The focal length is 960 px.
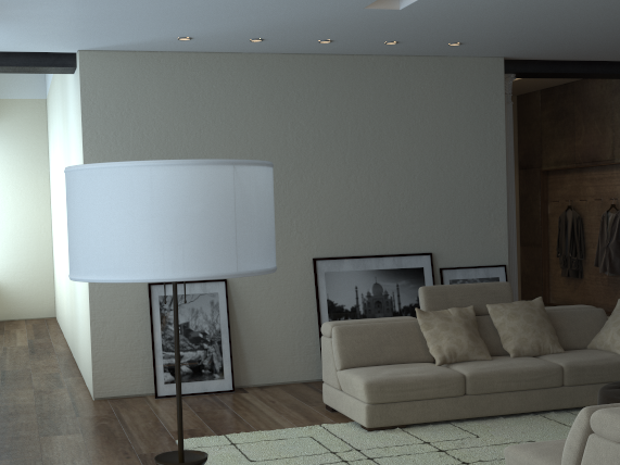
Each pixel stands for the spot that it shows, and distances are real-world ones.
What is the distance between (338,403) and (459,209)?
2.83 metres

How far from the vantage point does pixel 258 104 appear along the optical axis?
8663 mm

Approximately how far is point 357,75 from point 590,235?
4.04 m

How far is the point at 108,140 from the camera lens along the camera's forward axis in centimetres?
827

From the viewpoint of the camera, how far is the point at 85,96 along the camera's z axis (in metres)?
8.21

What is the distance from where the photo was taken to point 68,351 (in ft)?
37.4

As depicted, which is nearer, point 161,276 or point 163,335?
point 161,276

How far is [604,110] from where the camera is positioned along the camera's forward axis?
1086 centimetres

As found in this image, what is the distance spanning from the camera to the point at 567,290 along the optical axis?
39.0ft

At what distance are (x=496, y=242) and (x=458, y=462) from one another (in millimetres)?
3917

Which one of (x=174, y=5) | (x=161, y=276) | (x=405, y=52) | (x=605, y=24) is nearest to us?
(x=161, y=276)

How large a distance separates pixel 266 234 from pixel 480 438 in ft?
12.3

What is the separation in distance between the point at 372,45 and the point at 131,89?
6.99ft

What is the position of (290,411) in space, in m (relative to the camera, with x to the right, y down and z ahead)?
(-0.15, 1.41, 7.54)

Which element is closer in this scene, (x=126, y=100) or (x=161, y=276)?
(x=161, y=276)

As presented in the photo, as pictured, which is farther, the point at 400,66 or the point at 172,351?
the point at 400,66

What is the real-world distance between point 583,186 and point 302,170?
14.0 feet

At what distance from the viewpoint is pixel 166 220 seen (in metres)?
2.92

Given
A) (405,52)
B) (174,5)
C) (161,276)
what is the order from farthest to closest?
(405,52), (174,5), (161,276)

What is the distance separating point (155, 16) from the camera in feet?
22.8

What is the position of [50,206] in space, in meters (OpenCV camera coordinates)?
(-4.15, -0.41, 15.35)

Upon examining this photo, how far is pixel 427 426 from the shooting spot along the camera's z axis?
22.3 ft

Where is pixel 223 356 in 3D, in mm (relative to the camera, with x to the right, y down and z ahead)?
(-766, 1096, 8450)
